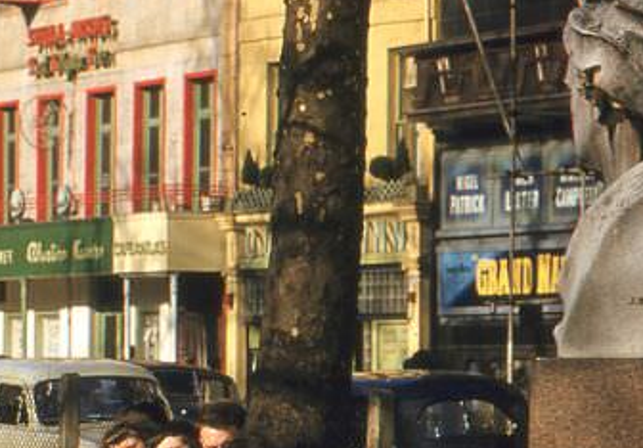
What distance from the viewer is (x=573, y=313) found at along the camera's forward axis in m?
8.21

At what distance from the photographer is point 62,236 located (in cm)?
5173

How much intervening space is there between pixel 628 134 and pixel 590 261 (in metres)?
0.40

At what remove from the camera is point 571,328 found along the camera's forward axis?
8197mm

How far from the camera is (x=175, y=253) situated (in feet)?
158

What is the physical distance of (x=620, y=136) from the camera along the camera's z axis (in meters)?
8.35

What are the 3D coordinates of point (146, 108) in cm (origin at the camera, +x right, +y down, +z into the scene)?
(-307, -203, 5151)

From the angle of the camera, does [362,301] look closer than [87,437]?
No

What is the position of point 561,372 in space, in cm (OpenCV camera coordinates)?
(66, 41, 811)

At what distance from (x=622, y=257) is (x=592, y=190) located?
28.4m

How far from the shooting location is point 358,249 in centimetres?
1589

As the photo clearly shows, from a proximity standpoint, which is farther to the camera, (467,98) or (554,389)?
(467,98)

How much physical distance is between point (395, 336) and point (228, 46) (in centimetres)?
771

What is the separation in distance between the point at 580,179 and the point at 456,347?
13.1 ft

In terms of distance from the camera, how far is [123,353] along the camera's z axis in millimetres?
50719

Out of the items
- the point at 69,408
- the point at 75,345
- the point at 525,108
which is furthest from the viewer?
the point at 75,345

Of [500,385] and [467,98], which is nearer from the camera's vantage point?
[500,385]

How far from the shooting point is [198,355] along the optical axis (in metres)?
48.8

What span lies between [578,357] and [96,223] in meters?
42.7

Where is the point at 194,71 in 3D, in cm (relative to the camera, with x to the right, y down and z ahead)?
(-215, -257, 4970)

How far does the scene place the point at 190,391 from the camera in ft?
86.7

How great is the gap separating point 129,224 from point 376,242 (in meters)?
7.35

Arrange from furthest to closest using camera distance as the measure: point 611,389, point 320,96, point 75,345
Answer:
point 75,345 → point 320,96 → point 611,389
